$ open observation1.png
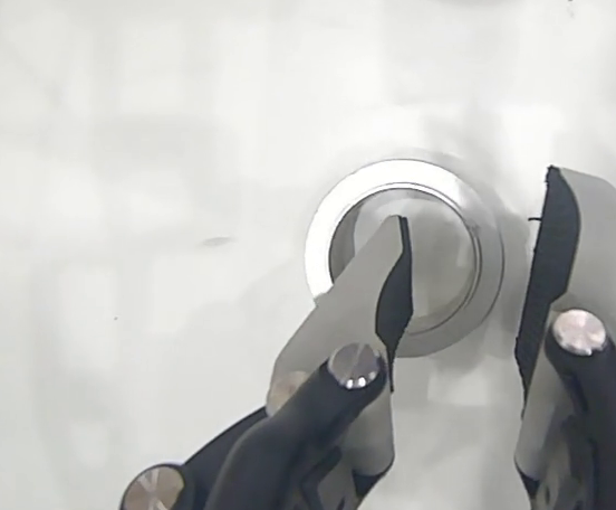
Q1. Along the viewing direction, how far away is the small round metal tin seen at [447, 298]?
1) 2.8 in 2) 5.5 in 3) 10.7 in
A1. 2)

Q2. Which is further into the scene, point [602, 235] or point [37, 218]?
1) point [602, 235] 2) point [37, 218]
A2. 2)

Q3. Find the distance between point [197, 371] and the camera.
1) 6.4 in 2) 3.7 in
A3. 1)

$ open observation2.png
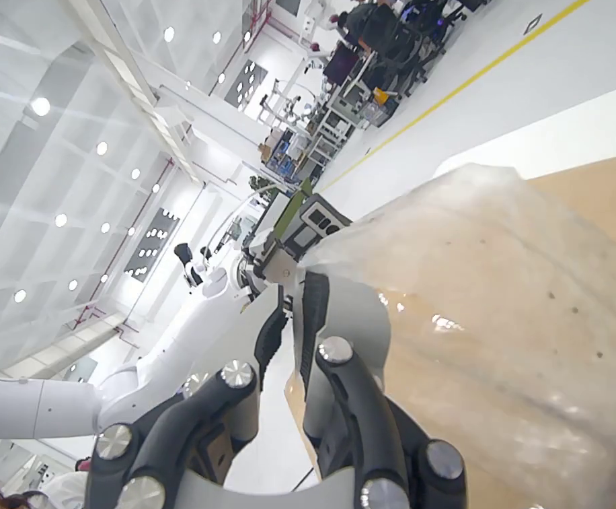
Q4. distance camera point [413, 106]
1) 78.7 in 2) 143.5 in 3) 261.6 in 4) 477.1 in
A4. 2)

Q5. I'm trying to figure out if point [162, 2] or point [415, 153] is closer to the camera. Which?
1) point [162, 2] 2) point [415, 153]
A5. 2)

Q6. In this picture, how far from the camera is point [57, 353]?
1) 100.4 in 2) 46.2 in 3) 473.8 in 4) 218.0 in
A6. 4)

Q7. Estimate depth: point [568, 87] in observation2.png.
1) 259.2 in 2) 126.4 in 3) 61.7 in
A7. 3)

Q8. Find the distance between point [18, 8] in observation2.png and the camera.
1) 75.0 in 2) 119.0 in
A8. 2)

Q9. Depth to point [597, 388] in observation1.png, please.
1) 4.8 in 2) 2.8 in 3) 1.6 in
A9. 2)

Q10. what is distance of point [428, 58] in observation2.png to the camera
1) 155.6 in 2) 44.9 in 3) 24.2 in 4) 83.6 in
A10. 1)

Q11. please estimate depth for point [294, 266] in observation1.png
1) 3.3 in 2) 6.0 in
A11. 2)

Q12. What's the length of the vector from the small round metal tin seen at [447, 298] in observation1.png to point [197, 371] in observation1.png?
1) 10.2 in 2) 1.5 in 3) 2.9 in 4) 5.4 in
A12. 3)

